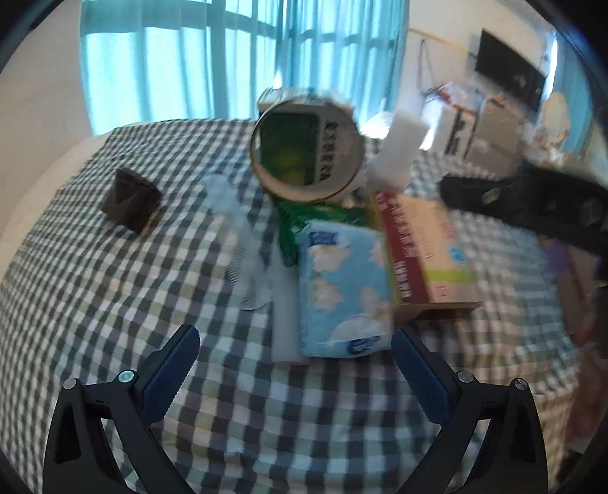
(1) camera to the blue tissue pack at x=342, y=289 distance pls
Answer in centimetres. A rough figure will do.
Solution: 12 cm.
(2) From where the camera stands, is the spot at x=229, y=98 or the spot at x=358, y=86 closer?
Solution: The spot at x=229, y=98.
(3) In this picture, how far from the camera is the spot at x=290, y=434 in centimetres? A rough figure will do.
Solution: 10 cm.
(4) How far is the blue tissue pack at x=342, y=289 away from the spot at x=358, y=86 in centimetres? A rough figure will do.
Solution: 189 cm.
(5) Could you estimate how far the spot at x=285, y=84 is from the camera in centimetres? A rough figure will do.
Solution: 146 cm.
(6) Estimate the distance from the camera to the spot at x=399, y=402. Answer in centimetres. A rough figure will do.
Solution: 11 cm.
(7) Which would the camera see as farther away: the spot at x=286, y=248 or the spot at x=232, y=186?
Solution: The spot at x=232, y=186.
